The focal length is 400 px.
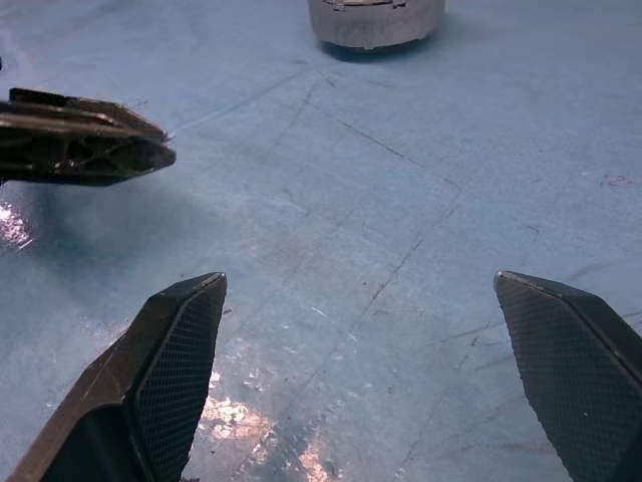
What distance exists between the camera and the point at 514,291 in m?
0.09

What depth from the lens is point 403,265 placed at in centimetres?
16.8

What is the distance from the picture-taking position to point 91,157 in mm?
163

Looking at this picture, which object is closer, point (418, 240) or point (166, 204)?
point (418, 240)

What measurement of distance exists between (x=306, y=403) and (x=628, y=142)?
0.21 m

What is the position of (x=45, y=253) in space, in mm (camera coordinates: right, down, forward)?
(-135, 6, 197)

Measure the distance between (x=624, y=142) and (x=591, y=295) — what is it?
0.584 ft

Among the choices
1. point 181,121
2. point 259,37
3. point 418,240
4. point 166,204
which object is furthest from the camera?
point 259,37

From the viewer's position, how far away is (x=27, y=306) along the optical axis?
17.5 centimetres

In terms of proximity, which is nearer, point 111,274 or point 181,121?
point 111,274

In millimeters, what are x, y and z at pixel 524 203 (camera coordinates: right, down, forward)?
(97, -18, 183)

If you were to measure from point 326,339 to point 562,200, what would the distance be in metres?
0.13

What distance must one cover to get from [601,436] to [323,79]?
0.893 ft

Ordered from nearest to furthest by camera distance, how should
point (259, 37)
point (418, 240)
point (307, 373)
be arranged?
point (307, 373), point (418, 240), point (259, 37)

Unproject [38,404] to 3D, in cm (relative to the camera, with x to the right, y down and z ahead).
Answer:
(-10.1, 6.0, 14.4)

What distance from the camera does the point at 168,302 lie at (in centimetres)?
7.8

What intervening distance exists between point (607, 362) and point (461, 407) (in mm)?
70

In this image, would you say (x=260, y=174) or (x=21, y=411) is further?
(x=260, y=174)

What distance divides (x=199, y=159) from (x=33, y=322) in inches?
4.85

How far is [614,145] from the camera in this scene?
0.671 ft

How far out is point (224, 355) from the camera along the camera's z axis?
0.489 feet

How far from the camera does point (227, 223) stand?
0.20m

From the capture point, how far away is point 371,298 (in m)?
0.16
